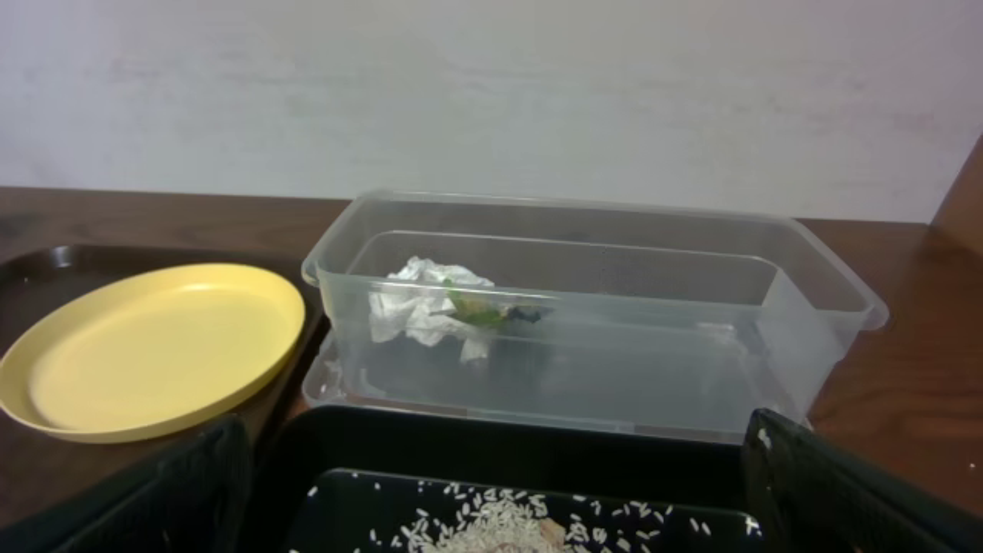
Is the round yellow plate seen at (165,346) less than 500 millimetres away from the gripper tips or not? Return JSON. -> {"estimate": true}
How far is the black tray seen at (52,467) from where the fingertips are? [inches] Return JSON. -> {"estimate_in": 12.0}
